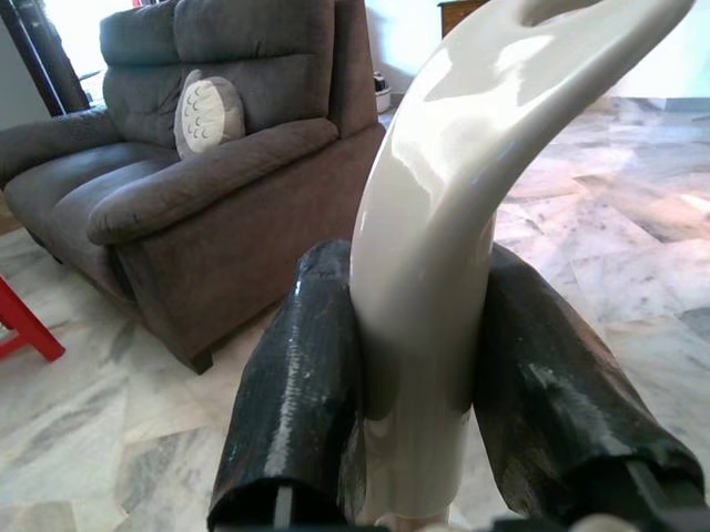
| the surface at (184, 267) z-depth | 37.6 in |
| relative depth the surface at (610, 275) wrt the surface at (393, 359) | 45.2 in |
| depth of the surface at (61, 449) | 39.9 in |
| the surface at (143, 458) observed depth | 37.9 in |
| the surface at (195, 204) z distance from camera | 36.6 in |
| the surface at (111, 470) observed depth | 37.5 in |
